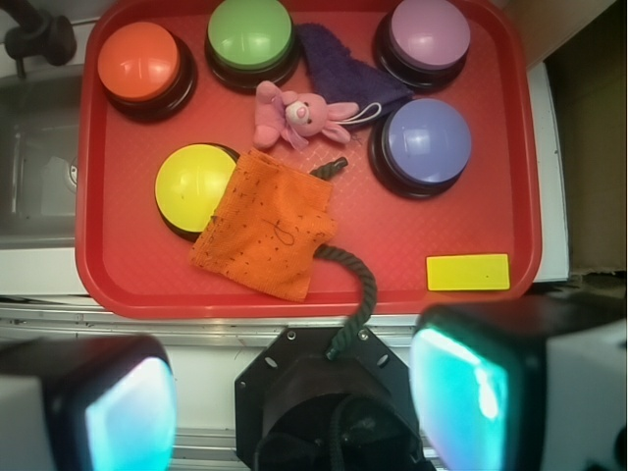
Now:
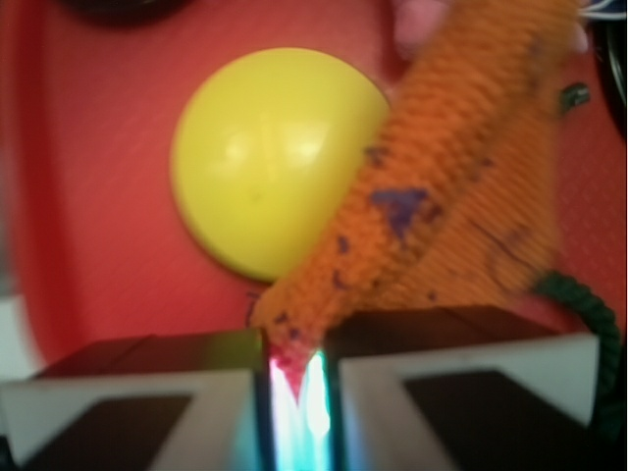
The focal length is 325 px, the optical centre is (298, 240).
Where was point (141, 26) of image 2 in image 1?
[152, 123]
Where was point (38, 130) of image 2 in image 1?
[97, 166]
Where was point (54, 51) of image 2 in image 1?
[108, 129]
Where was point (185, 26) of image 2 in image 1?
[172, 126]
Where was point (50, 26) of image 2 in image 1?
[107, 116]
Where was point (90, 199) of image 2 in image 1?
[117, 201]
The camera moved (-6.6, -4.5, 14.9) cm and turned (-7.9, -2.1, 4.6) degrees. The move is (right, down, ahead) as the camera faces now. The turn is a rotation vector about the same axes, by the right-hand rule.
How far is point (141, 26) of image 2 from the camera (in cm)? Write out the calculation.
Match in image 1: (152, 123)
Lens distortion: too large to triangulate
Depth by eye ≈ 13.0 cm
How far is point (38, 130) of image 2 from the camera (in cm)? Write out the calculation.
Match in image 1: (97, 166)
Lens distortion: too large to triangulate
Depth by eye ≈ 12.4 cm
